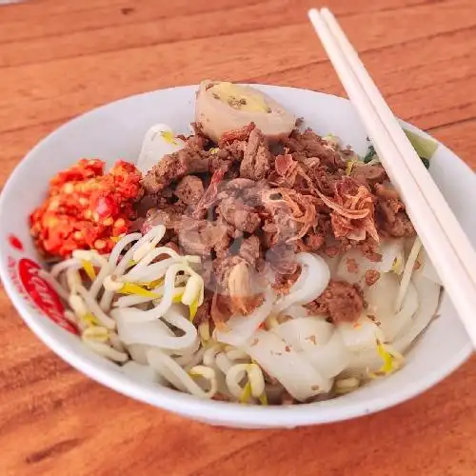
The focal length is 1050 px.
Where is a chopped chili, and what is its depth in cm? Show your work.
Location: (86, 208)
Endpoints: (36, 245), (138, 170)
Span in the image = sqrt((138 - 36)^2 + (245 - 170)^2) = 127 px
Actual span ≈ 5.3 cm
Depth = focal length * actual span / span in the image = 1050 * 5.3 / 127 = 43.8 cm
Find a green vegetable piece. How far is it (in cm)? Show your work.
Location: (422, 146)
Endpoints: (405, 128), (431, 155)
Span in the image = sqrt((431 - 405)^2 + (155 - 128)^2) = 37 px
Actual span ≈ 1.7 cm
Depth = focal length * actual span / span in the image = 1050 * 1.7 / 37 = 48.2 cm
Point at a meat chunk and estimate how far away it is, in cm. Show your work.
Location: (175, 168)
Endpoints: (142, 185), (207, 152)
Span in the image = sqrt((207 - 142)^2 + (185 - 152)^2) = 73 px
Actual span ≈ 3.1 cm
Depth = focal length * actual span / span in the image = 1050 * 3.1 / 73 = 44.6 cm
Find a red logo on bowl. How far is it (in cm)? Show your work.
Location: (43, 294)
Endpoints: (20, 260), (73, 333)
Span in the image = sqrt((73 - 20)^2 + (333 - 260)^2) = 90 px
Actual span ≈ 3.6 cm
Depth = focal length * actual span / span in the image = 1050 * 3.6 / 90 = 42.0 cm
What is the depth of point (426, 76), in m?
0.643
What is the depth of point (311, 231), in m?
0.430
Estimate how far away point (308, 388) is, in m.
0.420
